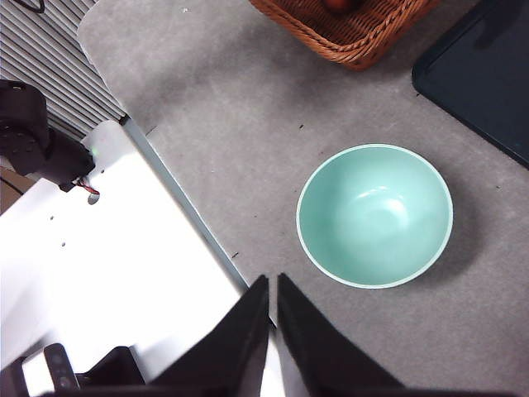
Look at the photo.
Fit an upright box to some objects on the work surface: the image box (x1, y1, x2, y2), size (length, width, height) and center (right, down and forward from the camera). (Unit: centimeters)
- mint green bowl: [297, 144, 453, 289]; [11.6, 11.4, 5.7]; [9.3, 1.9, 31.7] cm

